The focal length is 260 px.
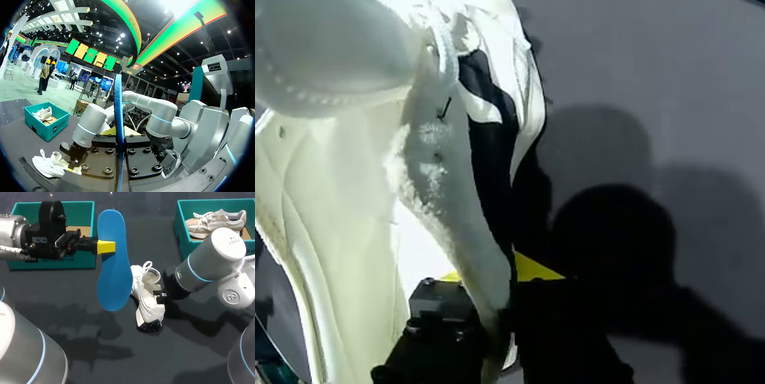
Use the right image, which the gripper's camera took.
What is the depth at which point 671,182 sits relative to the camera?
0.412 ft

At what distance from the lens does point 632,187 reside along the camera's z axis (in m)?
0.13

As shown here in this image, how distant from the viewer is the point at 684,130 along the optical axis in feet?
0.41

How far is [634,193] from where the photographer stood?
13.3 centimetres

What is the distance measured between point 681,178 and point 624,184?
36 mm

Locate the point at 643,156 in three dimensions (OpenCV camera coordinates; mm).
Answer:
(77, -18, 132)

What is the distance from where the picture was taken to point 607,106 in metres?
0.14

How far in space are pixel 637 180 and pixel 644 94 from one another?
5.4cm

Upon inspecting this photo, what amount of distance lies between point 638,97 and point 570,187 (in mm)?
70

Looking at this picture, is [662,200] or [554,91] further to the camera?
[554,91]

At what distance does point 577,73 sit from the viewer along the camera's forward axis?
0.15 meters

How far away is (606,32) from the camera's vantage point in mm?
141

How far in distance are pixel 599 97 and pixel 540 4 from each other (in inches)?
3.65

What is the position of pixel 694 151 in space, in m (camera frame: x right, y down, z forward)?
(0.109, -0.020, 0.121)

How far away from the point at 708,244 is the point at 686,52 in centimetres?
12.4

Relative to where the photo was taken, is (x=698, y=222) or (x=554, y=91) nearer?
(x=698, y=222)

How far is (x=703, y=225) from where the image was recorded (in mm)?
117

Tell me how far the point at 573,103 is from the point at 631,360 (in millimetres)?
167

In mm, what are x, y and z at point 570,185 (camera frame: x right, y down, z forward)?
(35, -3, 144)

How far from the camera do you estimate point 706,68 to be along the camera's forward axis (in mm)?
118
